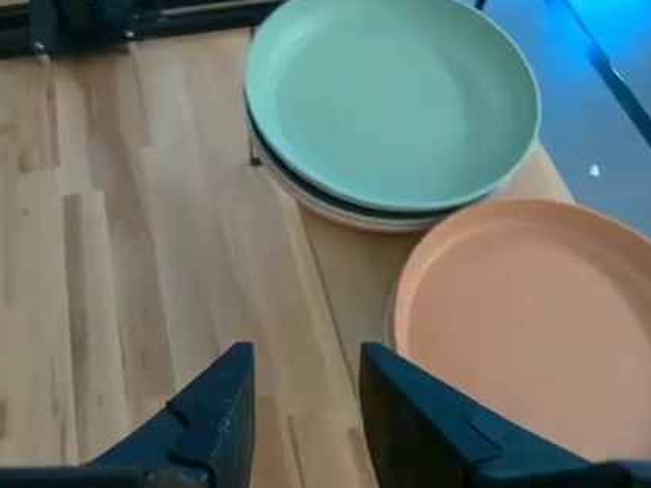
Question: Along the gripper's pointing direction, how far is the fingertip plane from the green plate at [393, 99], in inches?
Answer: 12 inches

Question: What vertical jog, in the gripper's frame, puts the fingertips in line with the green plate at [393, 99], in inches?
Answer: up by 2 inches

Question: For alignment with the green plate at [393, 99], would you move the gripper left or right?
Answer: right

